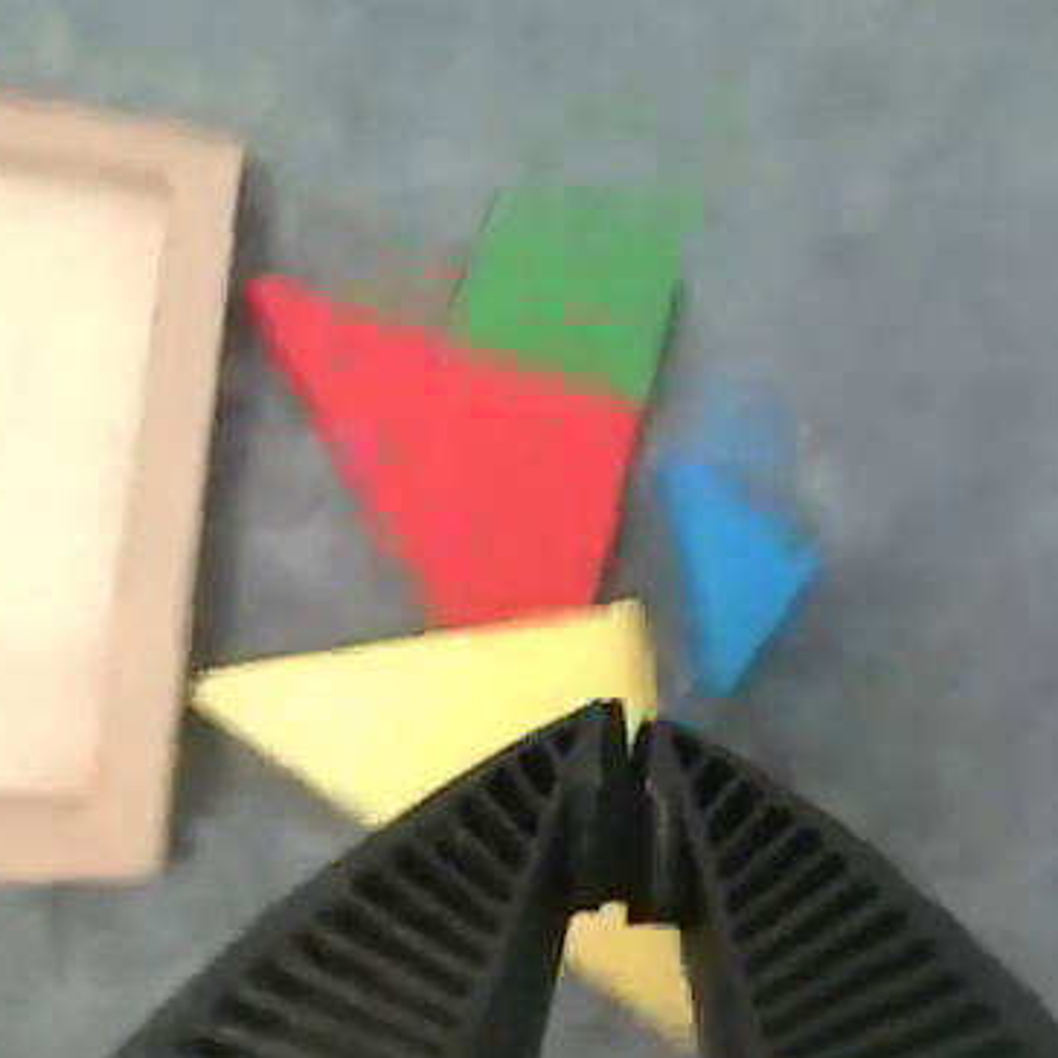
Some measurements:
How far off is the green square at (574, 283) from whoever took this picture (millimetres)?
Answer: 243 millimetres
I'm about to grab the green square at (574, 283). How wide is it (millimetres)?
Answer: 40 millimetres
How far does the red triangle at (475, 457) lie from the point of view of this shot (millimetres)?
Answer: 222 millimetres
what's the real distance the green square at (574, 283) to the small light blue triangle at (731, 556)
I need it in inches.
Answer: 2.3 inches
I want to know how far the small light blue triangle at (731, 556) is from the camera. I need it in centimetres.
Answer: 23.0 centimetres
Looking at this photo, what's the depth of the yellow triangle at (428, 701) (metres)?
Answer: 0.205 metres
